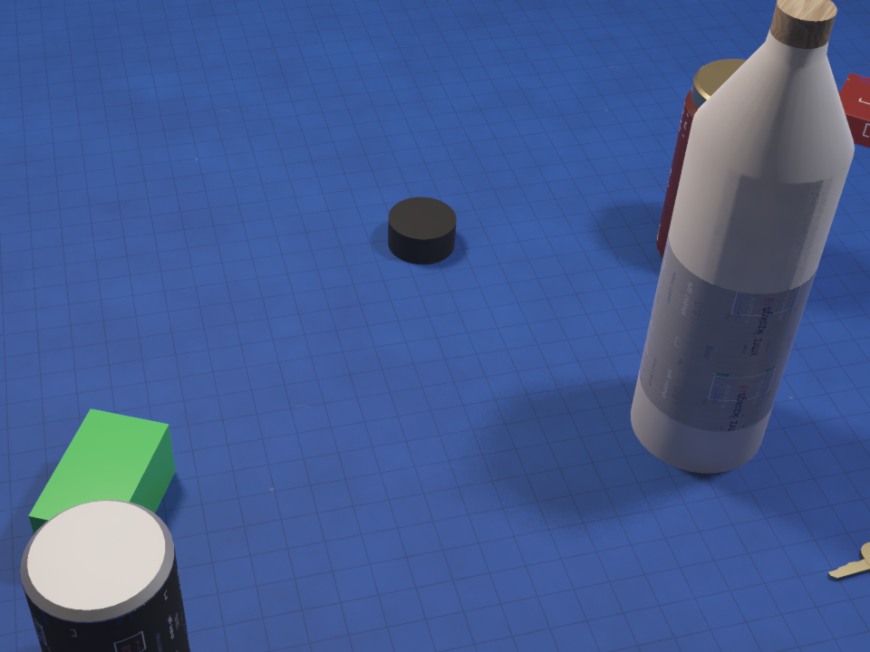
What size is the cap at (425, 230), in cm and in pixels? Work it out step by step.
Physical span ≈ 5.0 cm
Edge pixels: (388, 230), (455, 230)
Span in the image = 455 - 388 = 67 px
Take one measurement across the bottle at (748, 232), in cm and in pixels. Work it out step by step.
Physical span ≈ 8.5 cm
Edge pixels: (675, 209), (821, 255)
Span in the image = sqrt((821 - 675)^2 + (255 - 209)^2) = 153 px
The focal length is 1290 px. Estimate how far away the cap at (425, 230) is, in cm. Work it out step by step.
Depth = focal length * physical span / span in the image = 1290 * 5.0 / 67 = 96.3 cm
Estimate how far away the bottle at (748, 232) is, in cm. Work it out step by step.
Depth = focal length * physical span / span in the image = 1290 * 8.5 / 153 = 71.7 cm
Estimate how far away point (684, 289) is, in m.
0.751
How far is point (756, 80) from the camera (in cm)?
67.2
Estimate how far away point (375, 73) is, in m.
1.166
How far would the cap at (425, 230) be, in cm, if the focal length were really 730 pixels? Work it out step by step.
Depth = focal length * physical span / span in the image = 730 * 5.0 / 67 = 54.5 cm
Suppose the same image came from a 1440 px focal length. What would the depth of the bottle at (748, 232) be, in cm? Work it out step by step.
Depth = focal length * physical span / span in the image = 1440 * 8.5 / 153 = 80.0 cm
